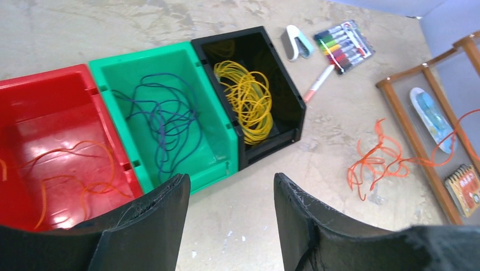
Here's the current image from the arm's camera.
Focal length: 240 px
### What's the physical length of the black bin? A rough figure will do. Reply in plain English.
The true length of the black bin, not its pixel size, is 182 millimeters.

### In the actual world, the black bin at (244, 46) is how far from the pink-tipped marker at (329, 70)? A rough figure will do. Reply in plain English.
In the real scene, the black bin at (244, 46) and the pink-tipped marker at (329, 70) are separated by 204 millimeters, point to point.

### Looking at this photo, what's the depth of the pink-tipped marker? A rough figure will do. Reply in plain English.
The z-distance from the camera to the pink-tipped marker is 490 millimeters.

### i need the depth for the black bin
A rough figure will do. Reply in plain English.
The black bin is at a depth of 380 millimeters.

